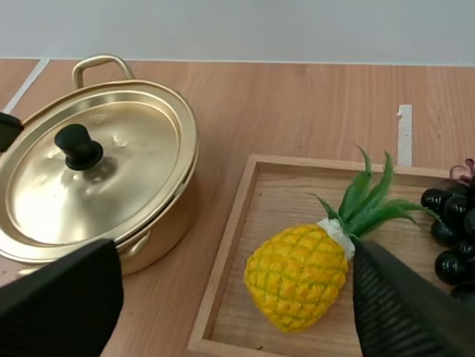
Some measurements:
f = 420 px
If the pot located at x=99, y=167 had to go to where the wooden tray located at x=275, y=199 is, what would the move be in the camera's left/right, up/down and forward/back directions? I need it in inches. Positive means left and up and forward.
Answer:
(-5.0, -1.1, 1.6)
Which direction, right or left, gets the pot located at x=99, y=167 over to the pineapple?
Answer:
right
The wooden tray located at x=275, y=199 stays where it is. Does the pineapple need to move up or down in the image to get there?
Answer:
up
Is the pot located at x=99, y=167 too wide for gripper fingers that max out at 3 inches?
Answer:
Yes
